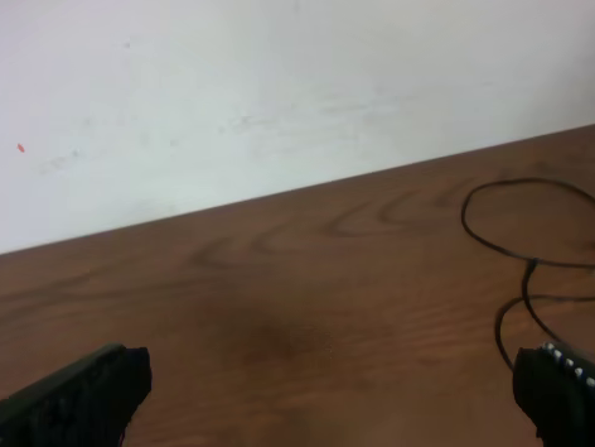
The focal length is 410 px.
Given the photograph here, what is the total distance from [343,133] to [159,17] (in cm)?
30.3

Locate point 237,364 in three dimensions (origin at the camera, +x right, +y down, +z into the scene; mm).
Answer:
(-71, 170, 505)

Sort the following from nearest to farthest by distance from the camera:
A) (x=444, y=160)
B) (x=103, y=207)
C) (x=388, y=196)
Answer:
(x=103, y=207), (x=388, y=196), (x=444, y=160)

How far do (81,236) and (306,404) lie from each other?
43.5cm

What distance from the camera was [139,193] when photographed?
0.635 m

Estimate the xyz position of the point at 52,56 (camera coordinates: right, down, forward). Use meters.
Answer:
(-0.271, -0.186, 0.477)

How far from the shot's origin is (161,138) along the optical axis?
0.580m

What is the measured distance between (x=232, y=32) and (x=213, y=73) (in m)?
0.058

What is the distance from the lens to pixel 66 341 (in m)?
0.541

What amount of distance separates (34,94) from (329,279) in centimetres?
42.7

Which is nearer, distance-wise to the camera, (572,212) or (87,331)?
(87,331)

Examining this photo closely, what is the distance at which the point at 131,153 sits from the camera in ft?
1.917

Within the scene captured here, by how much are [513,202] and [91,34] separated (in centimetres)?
64.7

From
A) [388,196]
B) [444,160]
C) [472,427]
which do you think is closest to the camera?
[472,427]

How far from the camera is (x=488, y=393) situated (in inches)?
18.12

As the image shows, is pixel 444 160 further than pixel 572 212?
Yes

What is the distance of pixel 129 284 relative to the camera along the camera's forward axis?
59.5 cm

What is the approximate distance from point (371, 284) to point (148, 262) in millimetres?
326

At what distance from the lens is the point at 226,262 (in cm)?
61.3

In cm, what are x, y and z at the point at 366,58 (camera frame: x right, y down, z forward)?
(9.7, -23.2, 56.8)

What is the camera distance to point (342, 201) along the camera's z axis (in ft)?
2.246

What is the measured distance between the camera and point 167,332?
54.1cm

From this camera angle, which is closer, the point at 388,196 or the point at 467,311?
the point at 467,311
